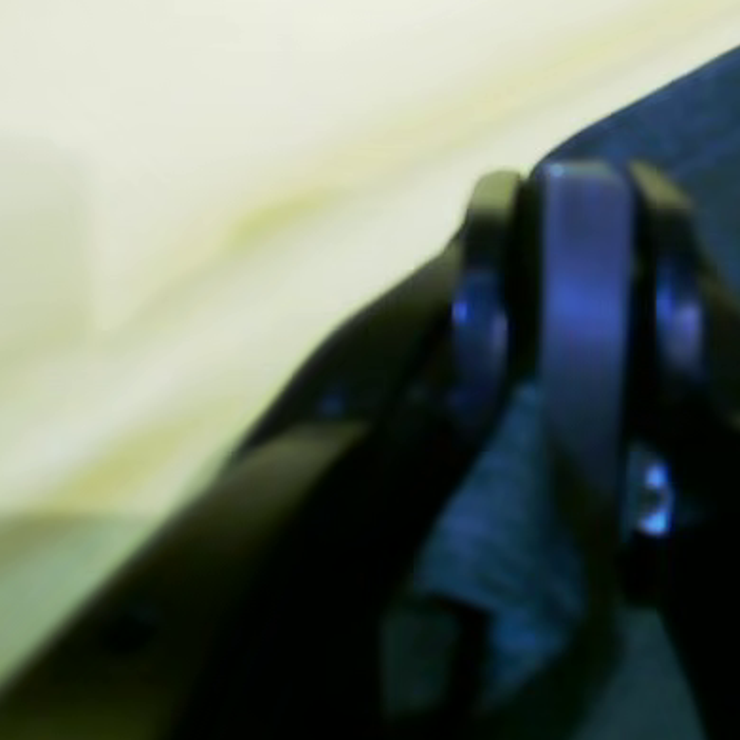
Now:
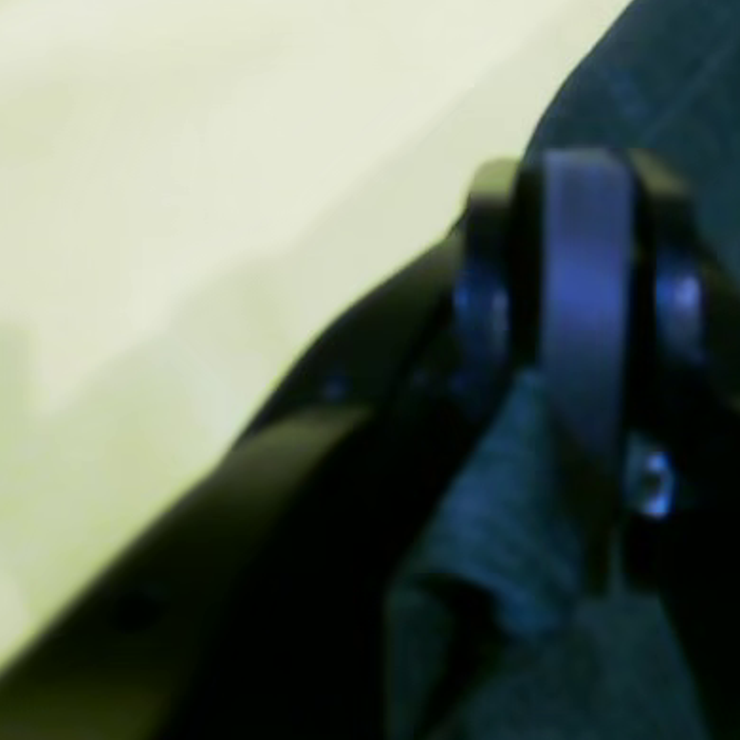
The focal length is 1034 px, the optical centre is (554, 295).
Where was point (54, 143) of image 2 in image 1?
hidden
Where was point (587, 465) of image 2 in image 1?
on the gripper
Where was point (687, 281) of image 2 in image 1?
on the gripper
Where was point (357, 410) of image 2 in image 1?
on the gripper
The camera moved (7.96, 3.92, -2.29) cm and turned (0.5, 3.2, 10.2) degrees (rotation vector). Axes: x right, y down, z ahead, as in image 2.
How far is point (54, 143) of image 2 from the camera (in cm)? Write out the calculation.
Same point in image 1: hidden, so can't triangulate
Depth by eye ≈ 20.0 cm
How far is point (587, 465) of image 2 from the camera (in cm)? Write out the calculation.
Same point in image 1: it moves with the camera, so can't triangulate
Depth by eye ≈ 10.3 cm
